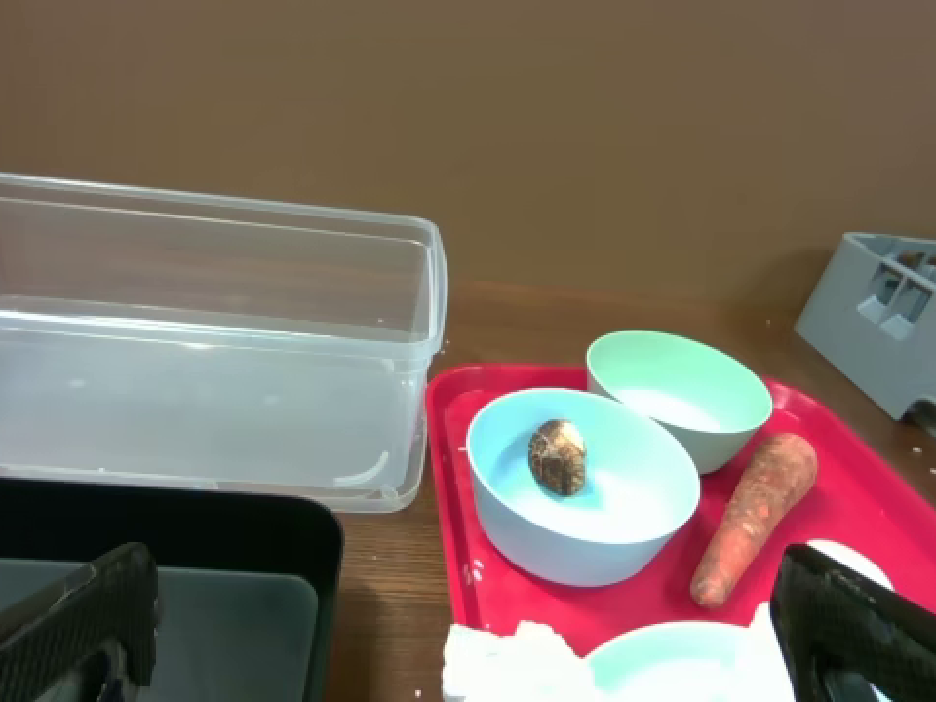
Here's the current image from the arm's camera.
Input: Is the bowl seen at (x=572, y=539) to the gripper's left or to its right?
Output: right
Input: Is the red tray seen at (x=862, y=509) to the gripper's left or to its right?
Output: right
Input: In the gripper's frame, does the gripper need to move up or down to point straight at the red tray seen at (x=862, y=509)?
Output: down
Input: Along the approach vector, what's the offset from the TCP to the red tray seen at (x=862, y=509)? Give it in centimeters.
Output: around 23.8 cm
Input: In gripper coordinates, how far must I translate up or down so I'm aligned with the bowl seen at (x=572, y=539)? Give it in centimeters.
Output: down: 12.1 cm
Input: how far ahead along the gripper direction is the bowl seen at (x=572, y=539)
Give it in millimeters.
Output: around 141 mm
